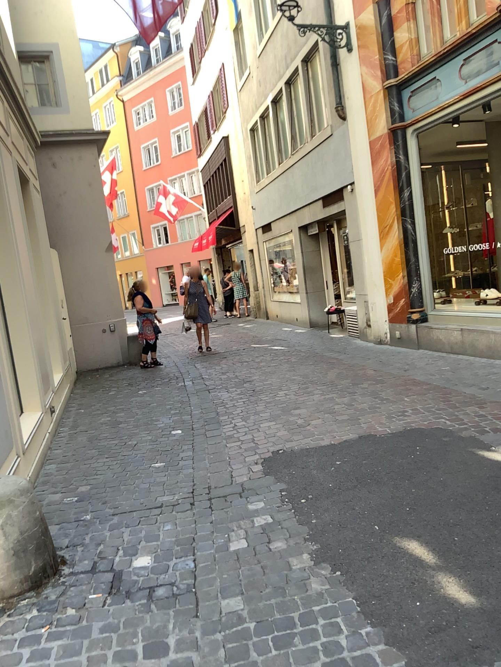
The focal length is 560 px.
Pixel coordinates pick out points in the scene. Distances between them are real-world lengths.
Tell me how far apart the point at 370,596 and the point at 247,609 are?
490mm

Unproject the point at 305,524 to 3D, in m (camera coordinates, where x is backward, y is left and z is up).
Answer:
(-2.89, -0.28, -0.99)

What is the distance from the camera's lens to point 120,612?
91.6 inches

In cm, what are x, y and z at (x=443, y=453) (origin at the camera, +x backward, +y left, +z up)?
(-356, -122, -77)

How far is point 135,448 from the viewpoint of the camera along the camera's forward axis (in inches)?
181

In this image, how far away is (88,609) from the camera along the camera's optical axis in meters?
2.36

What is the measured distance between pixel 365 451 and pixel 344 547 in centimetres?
127

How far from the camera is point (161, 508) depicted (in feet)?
10.9

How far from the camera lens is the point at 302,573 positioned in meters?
2.44

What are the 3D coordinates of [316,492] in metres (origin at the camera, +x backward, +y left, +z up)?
(-3.25, -0.37, -0.93)

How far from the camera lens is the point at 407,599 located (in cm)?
215

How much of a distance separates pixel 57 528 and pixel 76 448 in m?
1.61

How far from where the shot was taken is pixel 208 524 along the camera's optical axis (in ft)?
10.0

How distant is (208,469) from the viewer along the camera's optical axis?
12.9 feet

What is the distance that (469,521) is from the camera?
105 inches
